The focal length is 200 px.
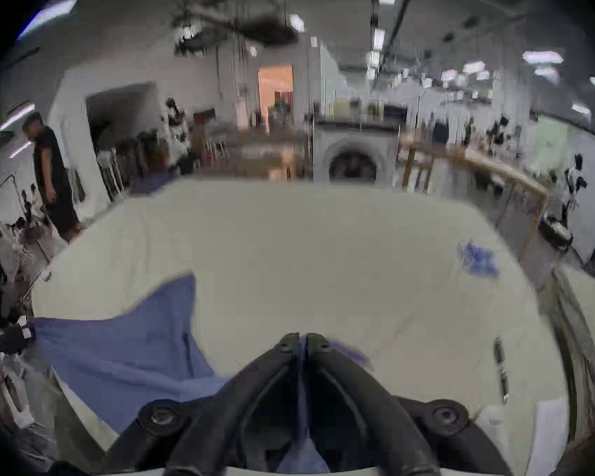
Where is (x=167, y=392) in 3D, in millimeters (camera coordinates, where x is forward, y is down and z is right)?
(227, 266, -233)

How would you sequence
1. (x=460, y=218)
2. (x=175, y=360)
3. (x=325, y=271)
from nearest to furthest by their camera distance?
(x=175, y=360) < (x=325, y=271) < (x=460, y=218)

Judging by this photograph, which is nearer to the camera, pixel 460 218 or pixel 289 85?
pixel 460 218

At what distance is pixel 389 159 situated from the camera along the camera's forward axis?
122.4cm

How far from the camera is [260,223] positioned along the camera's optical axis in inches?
25.45

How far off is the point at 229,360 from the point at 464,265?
637mm

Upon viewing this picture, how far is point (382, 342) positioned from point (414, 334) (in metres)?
0.070

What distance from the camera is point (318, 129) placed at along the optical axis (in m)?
1.250

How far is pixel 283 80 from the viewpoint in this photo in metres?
5.009

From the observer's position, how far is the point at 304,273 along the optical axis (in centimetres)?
45.8

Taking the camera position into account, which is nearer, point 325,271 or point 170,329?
point 170,329

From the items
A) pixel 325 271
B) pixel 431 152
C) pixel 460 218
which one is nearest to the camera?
pixel 325 271

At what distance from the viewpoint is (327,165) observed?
139.2cm

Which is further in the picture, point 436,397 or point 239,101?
point 239,101

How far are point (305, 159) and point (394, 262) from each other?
58.07 inches

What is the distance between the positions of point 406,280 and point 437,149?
4.020 feet

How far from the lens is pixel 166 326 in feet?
1.099

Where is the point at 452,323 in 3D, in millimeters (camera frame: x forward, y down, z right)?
(307, 175, 325)

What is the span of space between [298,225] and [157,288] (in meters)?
0.451

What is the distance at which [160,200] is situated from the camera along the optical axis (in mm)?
882

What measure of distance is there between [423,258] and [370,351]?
31.3cm

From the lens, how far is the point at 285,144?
4.997ft

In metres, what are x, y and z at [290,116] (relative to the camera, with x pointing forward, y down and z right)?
(1.501, -1.041, -0.067)
